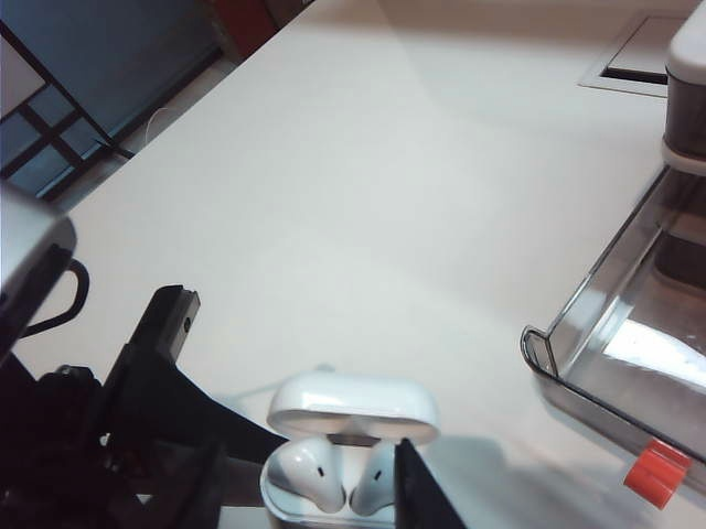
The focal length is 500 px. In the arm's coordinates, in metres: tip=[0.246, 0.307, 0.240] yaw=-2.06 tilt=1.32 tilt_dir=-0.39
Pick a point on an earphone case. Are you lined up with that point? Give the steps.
Earphone case: at (350, 457)
Where the gripper would land if lowered vertically: (364, 509)
Gap right in the image ~ -0.003 m
Gap up in the image ~ 0.013 m
Image right, in the arm's axes = (cos(yaw), sin(yaw)) = (cos(-2.06), sin(-2.06)) = (-0.470, -0.883)
Image up, in the arm's axes = (-sin(yaw), cos(yaw)) = (0.883, -0.470)
Move = gap right * image right + gap up * image up = -0.003 * (-0.470, -0.883) + 0.013 * (0.883, -0.470) = (0.013, -0.003) m
New position = tip + move = (0.246, 0.307) + (0.013, -0.003) = (0.259, 0.304) m
Length of the move = sqrt(0.013**2 + (-0.003)**2) = 0.013 m
Lined up (within 0.02 m)? 0.013 < 0.02, so yes
